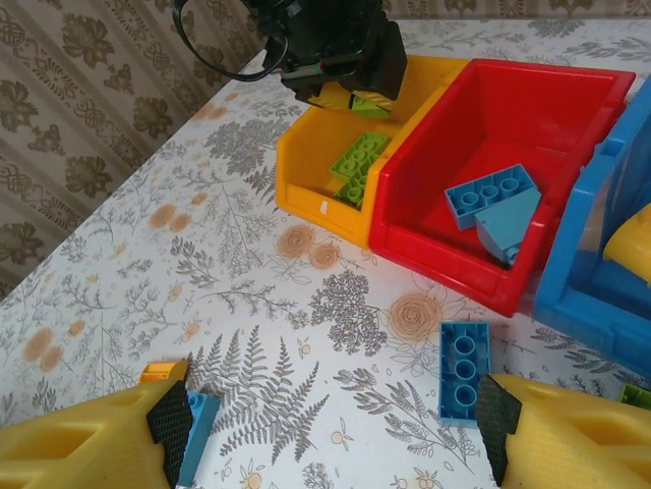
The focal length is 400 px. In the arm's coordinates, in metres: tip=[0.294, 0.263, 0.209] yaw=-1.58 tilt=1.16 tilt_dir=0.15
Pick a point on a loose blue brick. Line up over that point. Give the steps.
Loose blue brick: at (464, 369)
Where the gripper would land: below the image
Offset right in the image ≈ 0.025 m
Offset up in the image ≈ 0.069 m
Image right, in the arm's axes = (cos(yaw), sin(yaw)) = (cos(-1.58), sin(-1.58)) = (-0.009, -1.000)
Image up, in the arm's axes = (-sin(yaw), cos(yaw)) = (1.000, -0.009)
Move = offset right · image right + offset up · image up = 0.025 · (-0.009, -1.000) + 0.069 · (1.000, -0.009) = (0.069, -0.026) m
New position = tip + move = (0.294, 0.263) + (0.069, -0.026) = (0.363, 0.237) m
Length of the move = √(0.069² + (-0.026)²) = 0.074 m
Lined up already (within 0.02 m)? 0.074 ≥ 0.02, so no
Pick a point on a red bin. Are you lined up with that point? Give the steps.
Red bin: at (478, 132)
Where the gripper would land: below the image
Offset right in the image ≈ 0.087 m
Offset up in the image ≈ 0.278 m
Image right, in the arm's axes = (cos(yaw), sin(yaw)) = (cos(-1.58), sin(-1.58)) = (-0.009, -1.000)
Image up, in the arm's axes = (-sin(yaw), cos(yaw)) = (1.000, -0.009)
Move = offset right · image right + offset up · image up = 0.087 · (-0.009, -1.000) + 0.278 · (1.000, -0.009) = (0.277, -0.090) m
New position = tip + move = (0.294, 0.263) + (0.277, -0.090) = (0.571, 0.173) m
Length of the move = √(0.277² + (-0.090)²) = 0.291 m
Lined up (within 0.02 m)? 0.291 ≥ 0.02, so no
